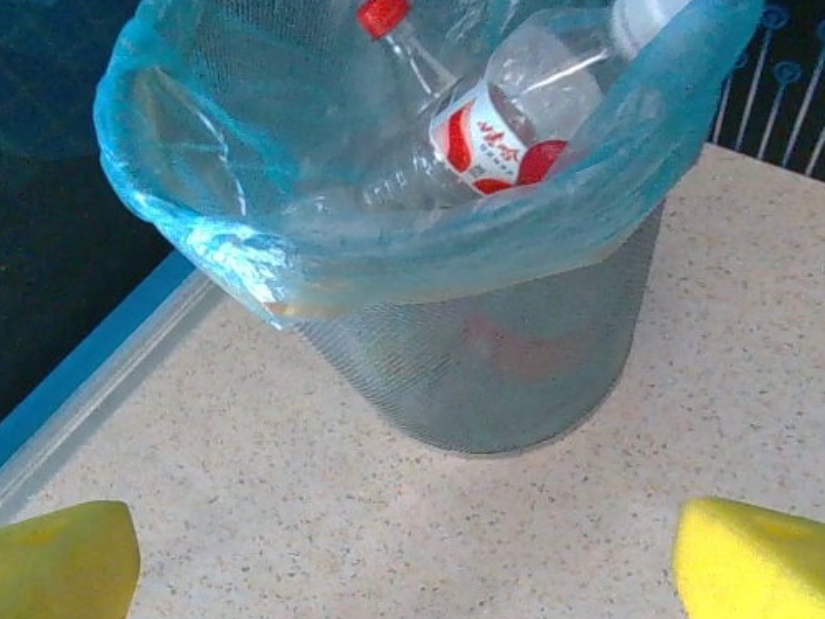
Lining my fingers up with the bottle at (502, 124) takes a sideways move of 42 millimetres to the right.
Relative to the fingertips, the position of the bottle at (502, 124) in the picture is higher.
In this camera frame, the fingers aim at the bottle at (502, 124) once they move up.
